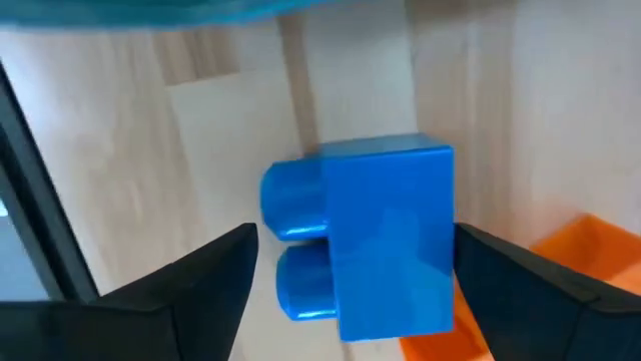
Q: Which side of the orange block at (591, 250) needs a block so the blue block at (386, 241) can't slide sideways into it, right or left, from the camera's view?
A: Left.
Q: In the camera's image, would moving the blue block at (386, 241) straight to the left head it toward the orange block at (591, 250)?
A: No.
